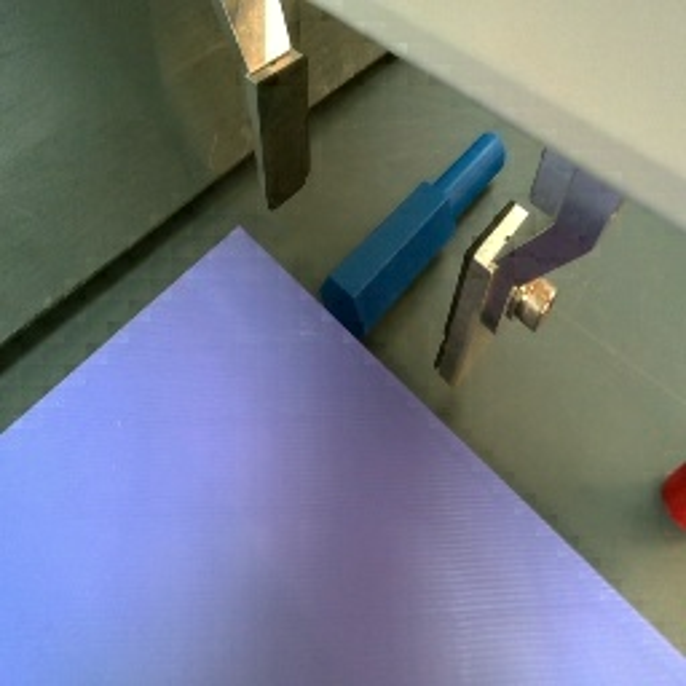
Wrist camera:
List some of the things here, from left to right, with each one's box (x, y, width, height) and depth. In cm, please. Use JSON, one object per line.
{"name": "purple plastic box", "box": [0, 230, 686, 456], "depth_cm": 7.5}
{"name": "blue plastic peg", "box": [322, 134, 184, 204], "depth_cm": 14.4}
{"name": "red plastic object", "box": [662, 464, 24, 64], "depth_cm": 12.4}

